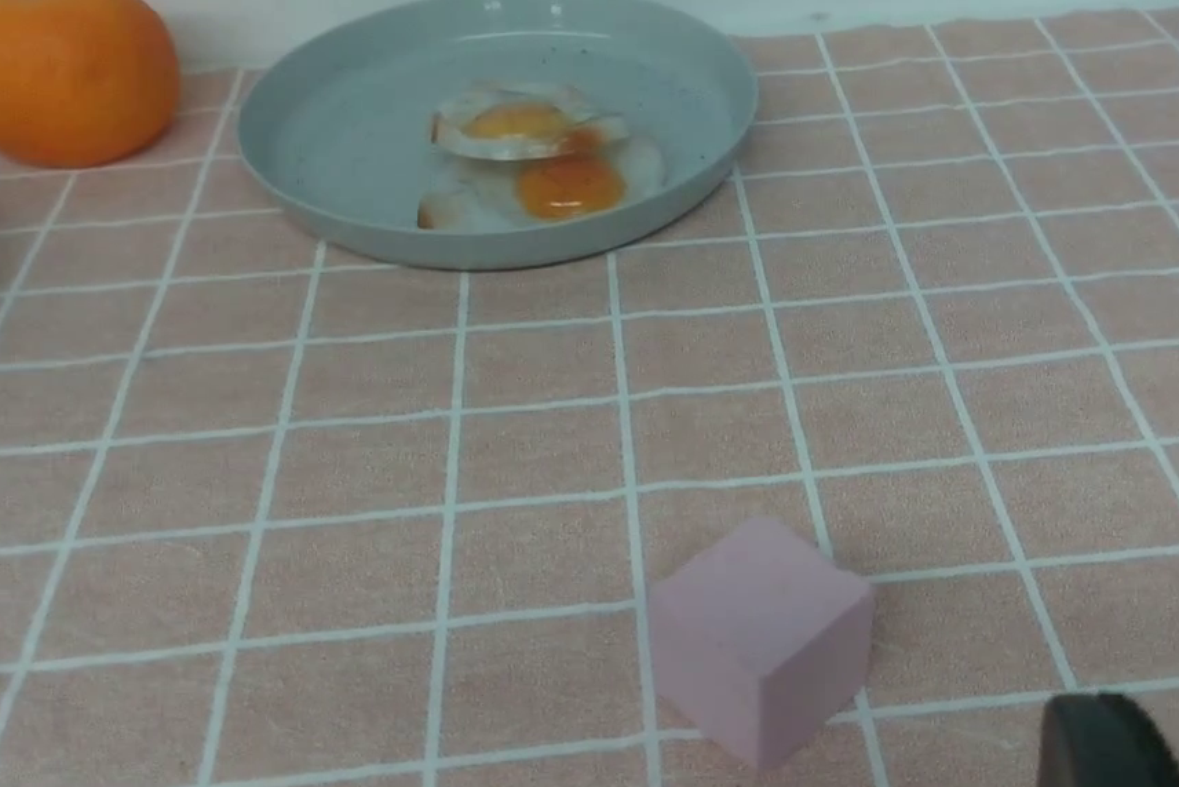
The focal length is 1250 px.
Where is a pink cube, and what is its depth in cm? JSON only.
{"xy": [759, 634], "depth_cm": 25.2}
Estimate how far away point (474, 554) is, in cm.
31.8
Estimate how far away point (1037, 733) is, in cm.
27.6
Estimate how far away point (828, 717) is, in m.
0.28
